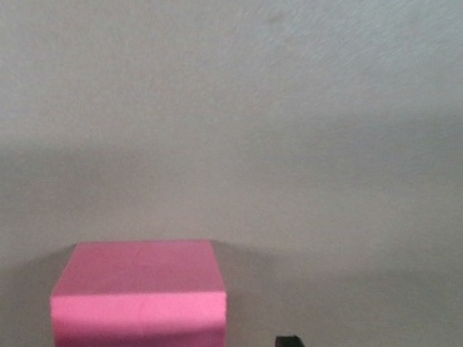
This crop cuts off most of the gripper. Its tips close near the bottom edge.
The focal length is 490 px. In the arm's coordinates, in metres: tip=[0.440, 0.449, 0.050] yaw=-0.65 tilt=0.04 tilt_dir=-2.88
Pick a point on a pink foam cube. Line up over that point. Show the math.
Pink foam cube: at (140, 342)
Spot straight below the gripper: (135, 343)
Error right in the image: about 0.001 m
Error up in the image: about 0.000 m
Image right, in the arm's axes = (cos(yaw), sin(yaw)) = (cos(-0.65), sin(-0.65)) = (0.796, -0.605)
Image up, in the arm's axes = (-sin(yaw), cos(yaw)) = (0.605, 0.796)
Move = error right * image right + error up * image up = 0.001 * (0.796, -0.605) + 0.000 * (0.605, 0.796) = (0.001, -0.001) m
Goal = tip + move = (0.440, 0.449) + (0.001, -0.001) = (0.441, 0.448) m
Length of the move = sqrt(0.001^2 + (-0.001)^2) = 0.001 m
Lined up before the move (within 0.02 m)? 0.001 < 0.02, so yes
